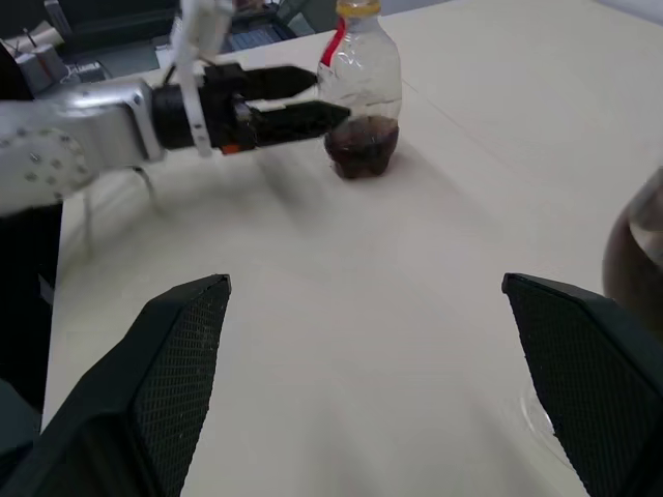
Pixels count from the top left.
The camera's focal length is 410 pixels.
Work out how far the surface at (x=328, y=204) is from the camera's viewpoint.
35.5 centimetres
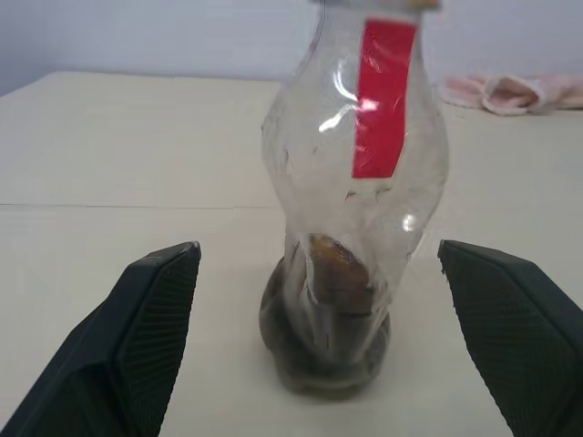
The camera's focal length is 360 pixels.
Work out how far the surface at (x=182, y=318) is from the camera's viewpoint.
8.5 centimetres
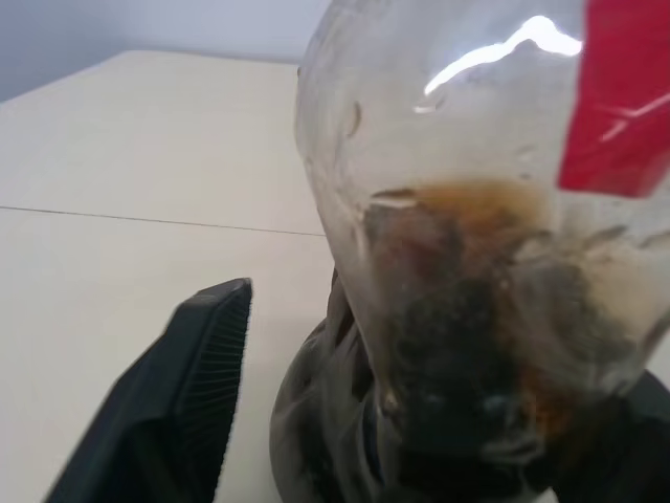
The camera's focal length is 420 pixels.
Work out how far the surface at (x=221, y=388) is from the camera's viewpoint.
7.3 centimetres
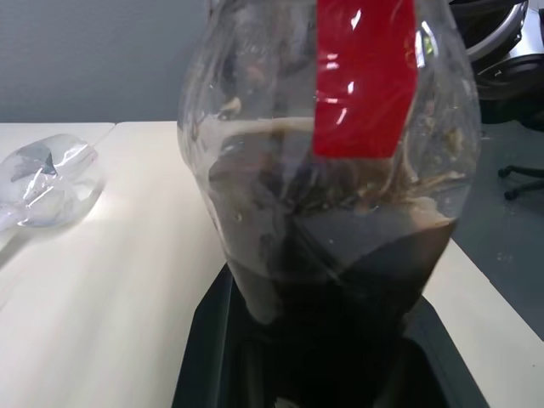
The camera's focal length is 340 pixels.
Work out how far the surface at (x=36, y=215) is from the camera's viewpoint.
25.1 centimetres
